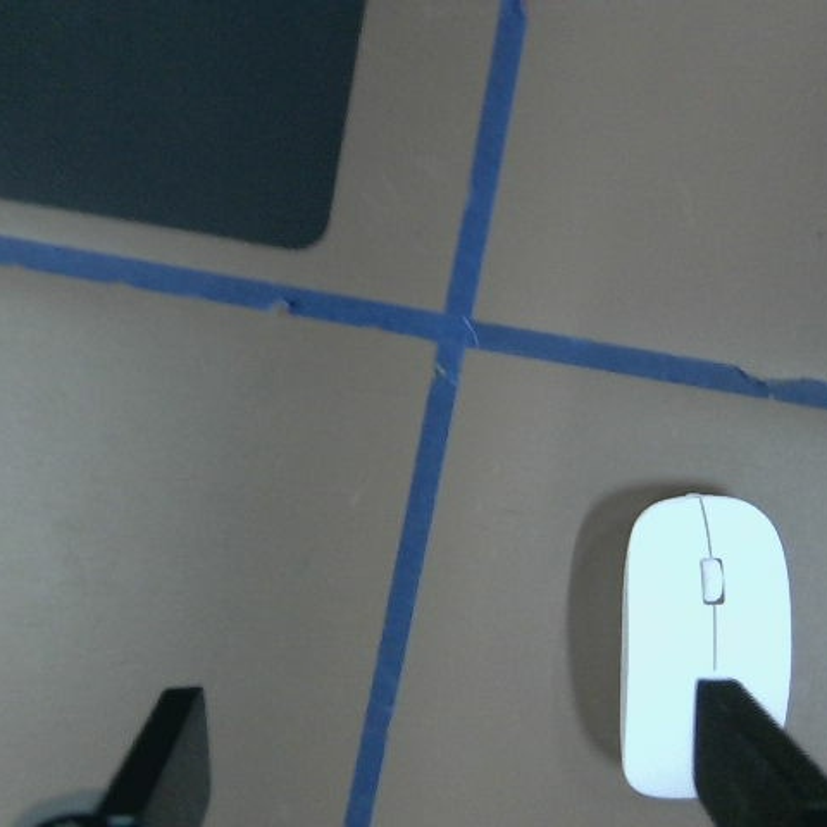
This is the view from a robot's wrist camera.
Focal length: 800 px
Estimate the left/right move needed to align the gripper with the mouse located at (705,646).
Answer: 3.7 inches to the right.
How far ahead of your fingertips is the mouse located at (705,646), counting only the way the gripper faces?
Answer: 4.0 inches.
